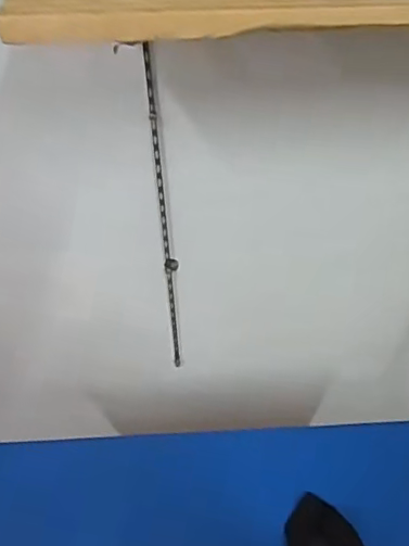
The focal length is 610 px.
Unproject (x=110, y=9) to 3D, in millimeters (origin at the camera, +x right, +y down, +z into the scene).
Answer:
(-73, -204, 482)

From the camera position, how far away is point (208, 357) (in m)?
1.381

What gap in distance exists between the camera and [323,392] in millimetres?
1405

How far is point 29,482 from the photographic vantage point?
831 millimetres

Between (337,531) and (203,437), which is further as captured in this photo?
(203,437)

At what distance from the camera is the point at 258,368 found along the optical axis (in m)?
1.405

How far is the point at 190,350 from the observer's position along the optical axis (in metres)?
1.389

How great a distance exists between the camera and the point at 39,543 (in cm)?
80.5

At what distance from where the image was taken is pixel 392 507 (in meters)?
0.855

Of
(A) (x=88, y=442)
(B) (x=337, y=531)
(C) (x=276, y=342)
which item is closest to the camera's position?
(B) (x=337, y=531)

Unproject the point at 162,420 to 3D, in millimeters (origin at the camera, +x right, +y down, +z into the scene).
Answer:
(-100, 352, 1457)

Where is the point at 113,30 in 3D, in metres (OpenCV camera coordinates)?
(-0.071, -0.188, 0.483)

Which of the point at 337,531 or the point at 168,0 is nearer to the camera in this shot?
the point at 168,0

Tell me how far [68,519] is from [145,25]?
0.661m

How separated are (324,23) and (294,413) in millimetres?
1103

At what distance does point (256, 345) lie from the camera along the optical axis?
1.370 m

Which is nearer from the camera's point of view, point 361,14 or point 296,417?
point 361,14

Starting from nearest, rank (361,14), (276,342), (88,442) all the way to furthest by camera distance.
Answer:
1. (361,14)
2. (88,442)
3. (276,342)

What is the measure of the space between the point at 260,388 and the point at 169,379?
0.707ft

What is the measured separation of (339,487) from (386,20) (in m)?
0.676

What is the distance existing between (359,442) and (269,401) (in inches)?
20.89

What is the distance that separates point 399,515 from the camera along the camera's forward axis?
0.843 metres

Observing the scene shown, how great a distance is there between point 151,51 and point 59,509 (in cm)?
63.3
